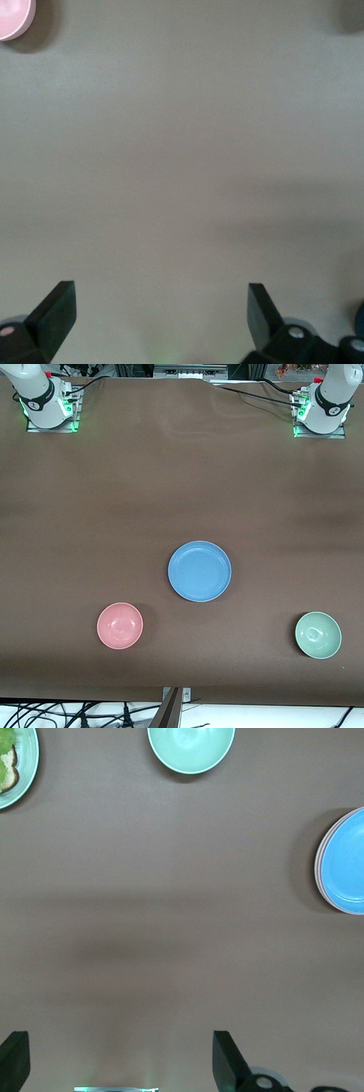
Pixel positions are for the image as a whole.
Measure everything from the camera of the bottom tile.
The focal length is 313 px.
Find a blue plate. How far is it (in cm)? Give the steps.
Position in the image: (361, 858)
Endpoints: (354, 810), (354, 914)
Size in the image = 914 − 810 = 104 px
True size ≈ 19.0 cm
Distance from the camera = focal length × true size / size in the image = 313 × 19.0 / 104 = 57.2 cm
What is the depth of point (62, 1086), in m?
0.709
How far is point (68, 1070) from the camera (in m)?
0.696
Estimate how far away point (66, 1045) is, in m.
0.677
